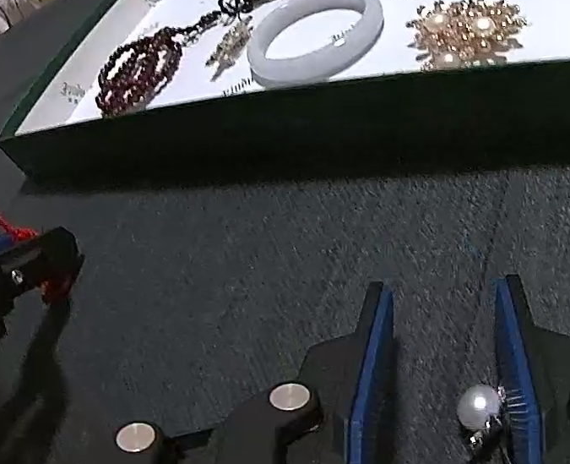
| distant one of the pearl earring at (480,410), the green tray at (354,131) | the green tray |
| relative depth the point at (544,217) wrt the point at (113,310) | -6 cm |
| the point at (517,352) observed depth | 9 cm |
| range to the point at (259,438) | 8 cm |
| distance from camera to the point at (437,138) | 16 cm |
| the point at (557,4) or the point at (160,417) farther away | the point at (557,4) |
